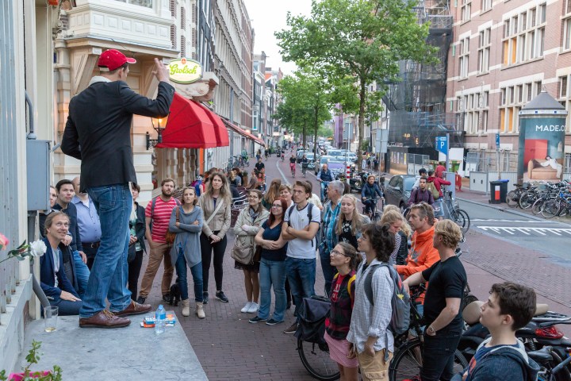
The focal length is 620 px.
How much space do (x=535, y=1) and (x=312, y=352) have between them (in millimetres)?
32858

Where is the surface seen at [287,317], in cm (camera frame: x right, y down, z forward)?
(3, 172, 841)

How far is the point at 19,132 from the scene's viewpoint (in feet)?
13.4

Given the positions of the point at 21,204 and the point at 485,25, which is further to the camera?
the point at 485,25

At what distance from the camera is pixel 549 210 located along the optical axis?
22969 millimetres

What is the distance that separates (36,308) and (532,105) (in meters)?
27.3

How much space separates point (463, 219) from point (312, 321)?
40.5 ft

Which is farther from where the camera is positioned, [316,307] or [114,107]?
[316,307]

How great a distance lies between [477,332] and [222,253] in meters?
4.27

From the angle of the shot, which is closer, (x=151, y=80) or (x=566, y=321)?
(x=566, y=321)

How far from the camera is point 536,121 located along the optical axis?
27.8 metres

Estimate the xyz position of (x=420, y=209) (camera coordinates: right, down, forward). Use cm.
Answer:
(141, 19, 642)

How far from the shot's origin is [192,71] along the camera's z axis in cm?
1750

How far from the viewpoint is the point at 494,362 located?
9.63 feet

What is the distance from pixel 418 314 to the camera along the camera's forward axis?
18.3 feet

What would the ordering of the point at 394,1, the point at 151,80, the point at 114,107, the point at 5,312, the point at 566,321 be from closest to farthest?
the point at 5,312, the point at 114,107, the point at 566,321, the point at 151,80, the point at 394,1

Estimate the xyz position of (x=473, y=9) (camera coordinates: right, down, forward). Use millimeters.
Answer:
(13154, -12600, 43062)

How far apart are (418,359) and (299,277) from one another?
101 inches

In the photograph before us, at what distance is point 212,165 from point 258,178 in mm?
16170

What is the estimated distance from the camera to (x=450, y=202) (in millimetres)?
17266

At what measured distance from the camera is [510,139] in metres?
37.0

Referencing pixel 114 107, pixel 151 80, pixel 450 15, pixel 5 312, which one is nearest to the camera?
pixel 5 312

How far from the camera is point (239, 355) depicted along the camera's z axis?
675 cm
